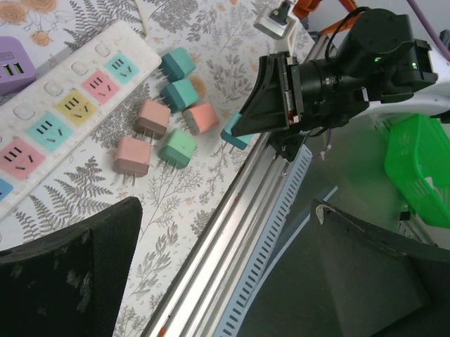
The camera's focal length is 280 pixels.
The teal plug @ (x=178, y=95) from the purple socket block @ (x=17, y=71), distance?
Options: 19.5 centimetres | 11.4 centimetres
19.5 centimetres
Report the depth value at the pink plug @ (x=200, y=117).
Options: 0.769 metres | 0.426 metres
0.426 metres
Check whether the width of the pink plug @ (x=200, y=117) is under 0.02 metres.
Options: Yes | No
No
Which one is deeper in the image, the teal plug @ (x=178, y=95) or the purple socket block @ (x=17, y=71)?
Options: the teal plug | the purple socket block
the teal plug
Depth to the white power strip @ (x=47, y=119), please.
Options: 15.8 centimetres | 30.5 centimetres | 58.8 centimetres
30.5 centimetres
